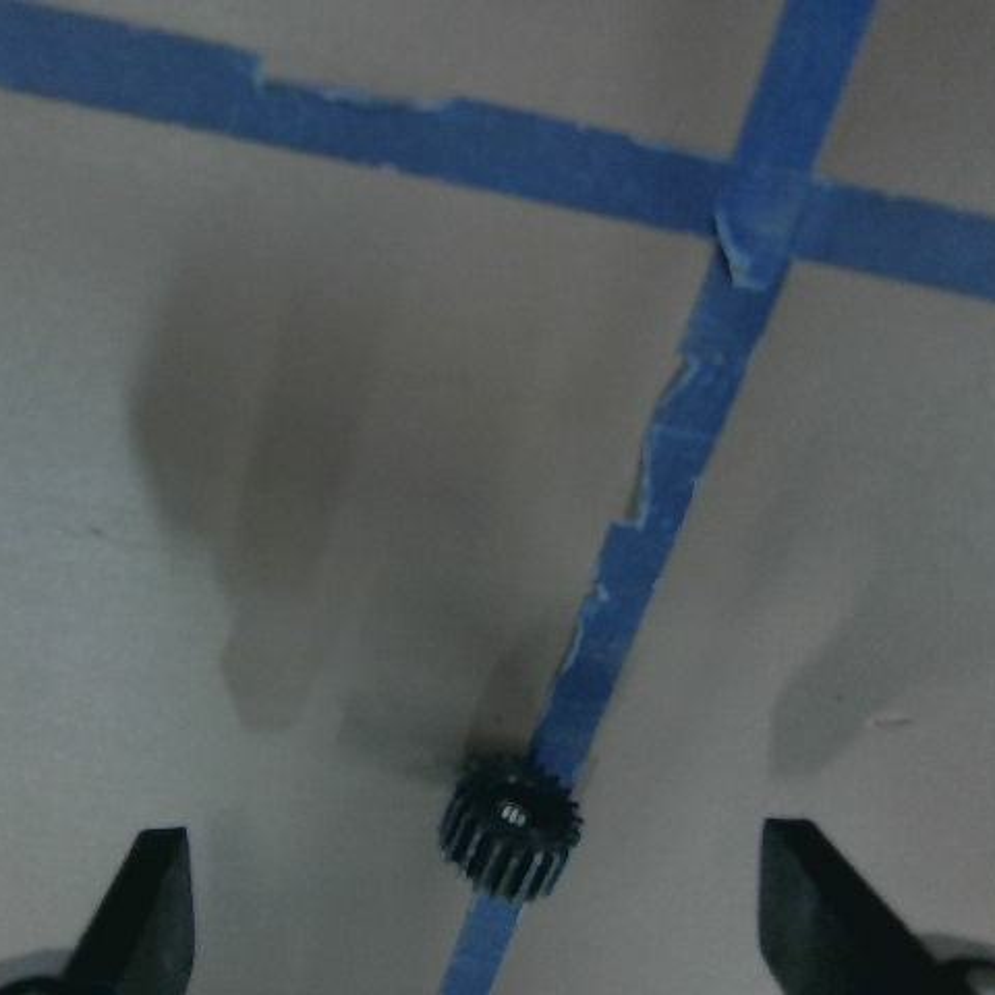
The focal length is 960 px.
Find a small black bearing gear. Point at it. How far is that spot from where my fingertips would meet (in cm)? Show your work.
Where the fingertips would meet: pixel (469, 846), depth ~ 16.0 cm
Small black bearing gear: pixel (510, 823), depth ~ 15.2 cm
Forward = object depth - fingertip depth = 15.2 - 16.0 = -0.8 cm
Right of the fingertips ~ 0.6 cm
Down from the fingertips ~ -0.6 cm
Straight-line distance = sqrt(forward**2 + right**2 + down**2) = sqrt((-0.8)**2 + 0.6**2 + (-0.6)**2) = 1.2 cm
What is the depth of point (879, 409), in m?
0.133
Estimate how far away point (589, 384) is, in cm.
13.2
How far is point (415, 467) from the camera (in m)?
0.139
